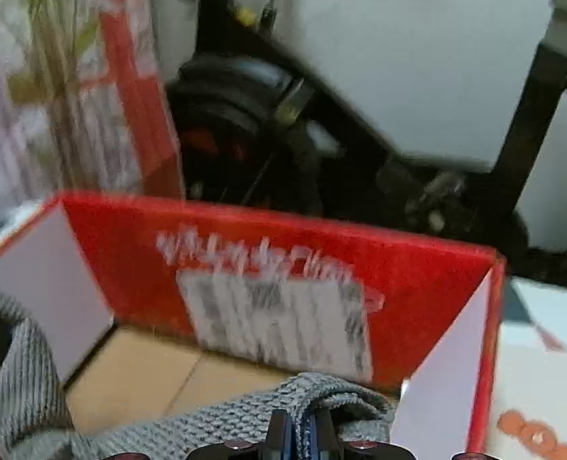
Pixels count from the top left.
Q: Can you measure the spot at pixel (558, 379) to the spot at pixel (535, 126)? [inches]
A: About 20.4 in.
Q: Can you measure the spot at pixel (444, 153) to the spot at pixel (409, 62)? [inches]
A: About 8.5 in.
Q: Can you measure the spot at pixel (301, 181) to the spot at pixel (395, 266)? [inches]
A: About 26.9 in.
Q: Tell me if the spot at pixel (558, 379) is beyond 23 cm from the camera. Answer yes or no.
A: Yes.
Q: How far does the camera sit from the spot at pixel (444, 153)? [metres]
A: About 1.062 m.
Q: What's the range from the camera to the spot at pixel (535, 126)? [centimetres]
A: About 70.3 cm.
